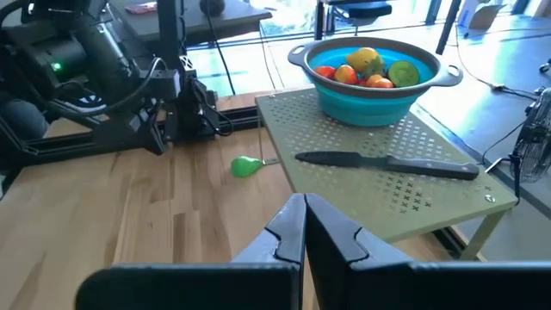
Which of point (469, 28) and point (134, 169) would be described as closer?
point (134, 169)

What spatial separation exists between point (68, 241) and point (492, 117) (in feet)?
8.980

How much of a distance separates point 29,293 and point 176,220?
0.686 ft

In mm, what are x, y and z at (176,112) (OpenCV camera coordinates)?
(-253, -102, 667)

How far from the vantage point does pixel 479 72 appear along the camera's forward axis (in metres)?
2.869

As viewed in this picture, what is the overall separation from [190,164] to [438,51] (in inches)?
130.94

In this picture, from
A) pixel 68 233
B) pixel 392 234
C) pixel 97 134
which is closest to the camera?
pixel 392 234

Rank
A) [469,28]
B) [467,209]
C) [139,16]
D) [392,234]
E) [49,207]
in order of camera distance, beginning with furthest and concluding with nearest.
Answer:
[469,28] → [139,16] → [49,207] → [467,209] → [392,234]

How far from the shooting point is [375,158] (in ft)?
1.164

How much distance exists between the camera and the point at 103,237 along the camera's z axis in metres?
0.449

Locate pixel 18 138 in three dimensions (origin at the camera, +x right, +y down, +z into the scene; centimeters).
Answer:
(-54.6, -3.4, 57.1)

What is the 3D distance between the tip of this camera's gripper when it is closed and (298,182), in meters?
0.224

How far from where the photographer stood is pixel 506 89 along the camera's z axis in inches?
101.25

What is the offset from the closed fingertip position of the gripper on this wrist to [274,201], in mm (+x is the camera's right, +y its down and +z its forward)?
(-23, 66, 397)

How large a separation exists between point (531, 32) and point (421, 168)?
17.043ft

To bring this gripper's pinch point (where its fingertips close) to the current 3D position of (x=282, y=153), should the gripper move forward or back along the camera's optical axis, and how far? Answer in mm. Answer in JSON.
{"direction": "forward", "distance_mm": 262}

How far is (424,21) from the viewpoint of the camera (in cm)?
388.3

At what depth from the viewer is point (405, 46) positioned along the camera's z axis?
449mm

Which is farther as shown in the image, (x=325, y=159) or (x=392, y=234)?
(x=325, y=159)

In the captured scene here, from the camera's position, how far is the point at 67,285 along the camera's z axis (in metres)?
0.388

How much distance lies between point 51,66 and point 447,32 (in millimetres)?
3460

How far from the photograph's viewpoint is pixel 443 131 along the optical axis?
2088mm

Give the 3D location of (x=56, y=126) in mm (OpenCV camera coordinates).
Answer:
(-573, -72, 700)

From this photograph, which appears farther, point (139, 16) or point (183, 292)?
point (139, 16)

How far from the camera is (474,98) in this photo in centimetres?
247.2

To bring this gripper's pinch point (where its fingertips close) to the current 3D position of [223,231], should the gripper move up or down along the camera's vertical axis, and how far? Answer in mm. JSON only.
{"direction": "down", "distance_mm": 107}

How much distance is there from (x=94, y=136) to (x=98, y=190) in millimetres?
235
